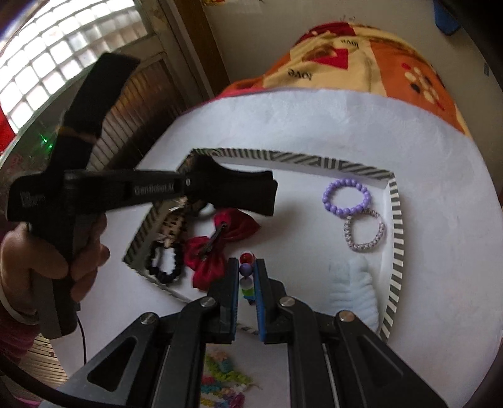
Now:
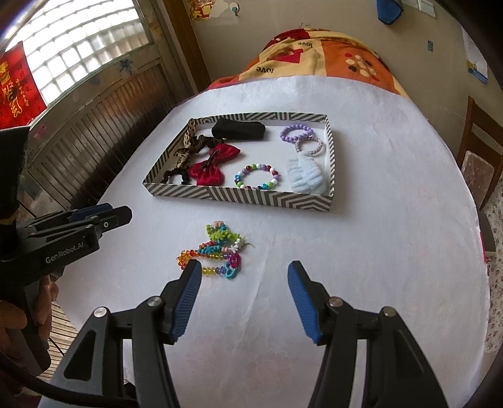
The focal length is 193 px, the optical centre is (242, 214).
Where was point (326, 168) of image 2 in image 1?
[382, 277]
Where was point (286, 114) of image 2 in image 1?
[335, 161]
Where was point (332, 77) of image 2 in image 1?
[393, 99]
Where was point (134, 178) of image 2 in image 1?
[121, 230]
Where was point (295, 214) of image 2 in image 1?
hidden
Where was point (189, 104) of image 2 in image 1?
[195, 116]
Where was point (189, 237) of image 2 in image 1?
hidden
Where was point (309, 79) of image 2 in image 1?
[365, 99]
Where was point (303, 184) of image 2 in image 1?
hidden
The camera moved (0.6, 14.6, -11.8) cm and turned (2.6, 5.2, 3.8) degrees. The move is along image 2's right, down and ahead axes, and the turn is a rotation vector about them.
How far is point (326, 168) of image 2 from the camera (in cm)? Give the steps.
In image 1: (382, 277)
Lens distortion: too large to triangulate
Depth ≈ 29.5 cm
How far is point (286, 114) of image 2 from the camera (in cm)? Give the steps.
In image 1: (335, 161)
Lens distortion: too large to triangulate
Depth ≈ 36.3 cm
